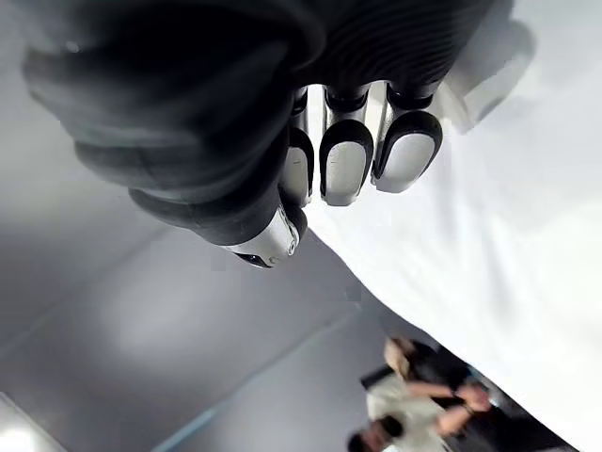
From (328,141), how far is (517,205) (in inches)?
3.99

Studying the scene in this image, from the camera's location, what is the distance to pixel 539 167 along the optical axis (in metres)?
0.116

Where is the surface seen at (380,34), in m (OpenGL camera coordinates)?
(0.019, 0.045, -0.064)

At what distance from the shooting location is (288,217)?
120 millimetres

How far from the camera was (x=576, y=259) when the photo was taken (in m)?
0.125

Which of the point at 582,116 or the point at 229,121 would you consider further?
the point at 582,116

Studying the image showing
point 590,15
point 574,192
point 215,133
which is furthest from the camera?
point 574,192

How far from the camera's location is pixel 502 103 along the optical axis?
115 millimetres

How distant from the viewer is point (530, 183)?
0.123 m

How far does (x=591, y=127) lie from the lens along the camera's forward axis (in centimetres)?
9.4

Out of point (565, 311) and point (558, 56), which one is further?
point (565, 311)

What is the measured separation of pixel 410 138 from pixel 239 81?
0.077 meters

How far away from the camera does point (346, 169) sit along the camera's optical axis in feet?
0.374

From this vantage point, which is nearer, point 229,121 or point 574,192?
point 229,121

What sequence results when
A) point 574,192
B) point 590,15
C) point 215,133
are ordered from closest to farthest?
point 215,133, point 590,15, point 574,192

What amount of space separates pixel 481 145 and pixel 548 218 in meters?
0.044

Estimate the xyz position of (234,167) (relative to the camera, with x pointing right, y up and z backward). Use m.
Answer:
(-0.013, 0.016, -0.064)

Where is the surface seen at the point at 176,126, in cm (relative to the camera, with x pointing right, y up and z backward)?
(-2.0, 1.9, -4.9)

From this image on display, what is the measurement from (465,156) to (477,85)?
37mm

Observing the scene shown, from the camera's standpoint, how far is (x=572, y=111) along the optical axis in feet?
0.315

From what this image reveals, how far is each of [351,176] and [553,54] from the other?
2.97 inches

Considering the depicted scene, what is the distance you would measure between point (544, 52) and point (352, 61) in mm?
75

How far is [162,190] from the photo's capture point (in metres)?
0.064
